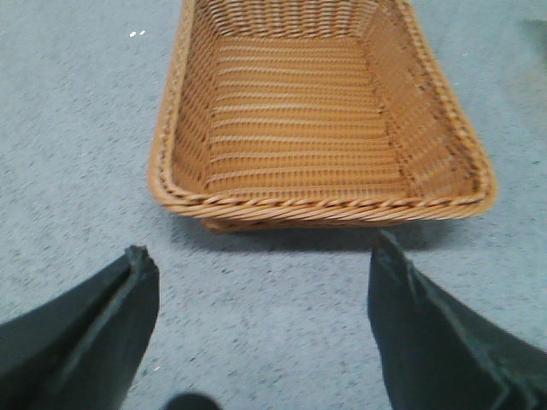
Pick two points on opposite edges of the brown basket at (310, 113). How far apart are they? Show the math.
Real size ≈ 24.2 cm
Edges: (160, 115), (464, 115)
Size in the image = 464 - 160 = 304 px
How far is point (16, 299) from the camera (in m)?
0.28
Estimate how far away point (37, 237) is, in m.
0.32
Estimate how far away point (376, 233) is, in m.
0.34
